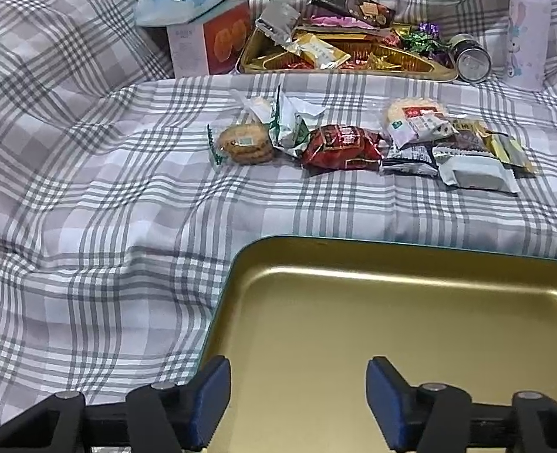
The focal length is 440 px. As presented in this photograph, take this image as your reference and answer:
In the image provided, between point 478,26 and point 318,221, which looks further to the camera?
point 478,26

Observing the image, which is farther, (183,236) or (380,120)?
(380,120)

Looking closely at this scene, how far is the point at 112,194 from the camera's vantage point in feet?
1.365

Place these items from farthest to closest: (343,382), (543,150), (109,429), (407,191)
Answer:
(543,150)
(407,191)
(343,382)
(109,429)

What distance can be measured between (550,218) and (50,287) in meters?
0.449

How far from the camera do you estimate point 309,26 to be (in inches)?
23.98

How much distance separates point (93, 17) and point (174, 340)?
43.8 centimetres

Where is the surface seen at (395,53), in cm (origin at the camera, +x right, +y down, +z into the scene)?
(16.0, -24.4, 56.4)

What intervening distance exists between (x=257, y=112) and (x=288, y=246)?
0.178 meters

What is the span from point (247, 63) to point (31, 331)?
0.441 metres

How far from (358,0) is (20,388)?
711 millimetres

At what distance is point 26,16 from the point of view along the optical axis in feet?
1.376

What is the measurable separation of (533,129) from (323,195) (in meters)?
0.286

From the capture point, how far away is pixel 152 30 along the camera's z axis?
1.962 ft

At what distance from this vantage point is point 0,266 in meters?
0.367

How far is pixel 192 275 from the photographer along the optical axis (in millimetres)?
348

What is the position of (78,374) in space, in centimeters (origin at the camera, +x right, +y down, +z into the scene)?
(-18.3, 13.0, 35.0)

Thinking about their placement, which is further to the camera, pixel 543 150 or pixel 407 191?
pixel 543 150

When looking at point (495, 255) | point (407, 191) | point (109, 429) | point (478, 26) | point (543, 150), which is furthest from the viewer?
point (478, 26)

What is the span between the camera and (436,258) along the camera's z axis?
33.7 cm

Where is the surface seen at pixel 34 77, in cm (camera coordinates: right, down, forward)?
(-27.7, -17.3, 42.2)

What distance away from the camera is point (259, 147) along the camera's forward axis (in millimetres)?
423

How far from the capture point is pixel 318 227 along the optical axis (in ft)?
1.175
